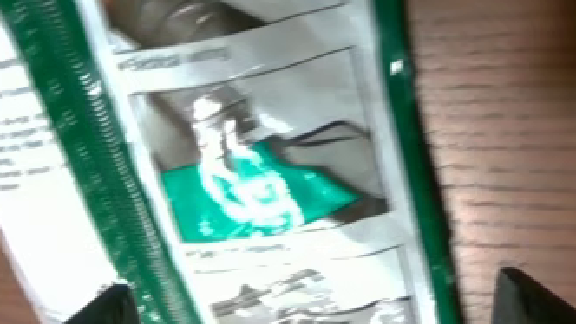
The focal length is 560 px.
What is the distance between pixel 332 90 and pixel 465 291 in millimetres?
69

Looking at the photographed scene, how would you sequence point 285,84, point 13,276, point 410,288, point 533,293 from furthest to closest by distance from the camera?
point 13,276, point 410,288, point 285,84, point 533,293

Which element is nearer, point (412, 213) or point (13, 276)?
point (412, 213)

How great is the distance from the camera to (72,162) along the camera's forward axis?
13.6cm

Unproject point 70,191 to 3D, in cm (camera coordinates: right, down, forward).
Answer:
(-5.4, 0.7, 14.1)

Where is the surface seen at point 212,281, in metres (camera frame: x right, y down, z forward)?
(-0.019, 0.030, 0.144)

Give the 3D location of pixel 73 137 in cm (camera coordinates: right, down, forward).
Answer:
(-5.0, -0.6, 13.2)

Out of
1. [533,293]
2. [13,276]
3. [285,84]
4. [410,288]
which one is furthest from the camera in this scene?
[13,276]

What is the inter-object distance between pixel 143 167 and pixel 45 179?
0.029 m

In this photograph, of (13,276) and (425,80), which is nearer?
(425,80)

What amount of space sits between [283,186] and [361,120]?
0.023 metres

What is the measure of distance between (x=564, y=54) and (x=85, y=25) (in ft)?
0.325

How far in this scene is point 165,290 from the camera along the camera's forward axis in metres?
0.149

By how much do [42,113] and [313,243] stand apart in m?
0.070

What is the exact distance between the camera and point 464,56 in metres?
0.117

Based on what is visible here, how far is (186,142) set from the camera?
125mm

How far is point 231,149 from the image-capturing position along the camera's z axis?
12.4 cm

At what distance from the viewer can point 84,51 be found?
4.72 inches

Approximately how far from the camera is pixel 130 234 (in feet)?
0.467

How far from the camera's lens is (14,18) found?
12.0 centimetres

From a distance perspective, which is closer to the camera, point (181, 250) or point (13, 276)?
point (181, 250)

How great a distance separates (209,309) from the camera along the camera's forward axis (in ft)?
0.490
